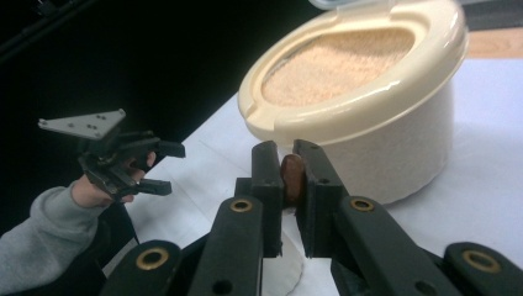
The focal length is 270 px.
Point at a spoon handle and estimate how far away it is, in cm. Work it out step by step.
Pixel: (292, 179)
Edge pixels: (292, 154), (292, 206)
Apparent size = 206 - 154 = 52 px
True size ≈ 1.8 cm
Depth = focal length · true size / apparent size = 270 · 1.8 / 52 = 9.3 cm
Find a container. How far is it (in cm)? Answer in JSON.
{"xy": [371, 104], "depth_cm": 17.4}
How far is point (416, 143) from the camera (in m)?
0.211
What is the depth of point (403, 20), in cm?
22.3
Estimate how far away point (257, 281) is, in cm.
4.9
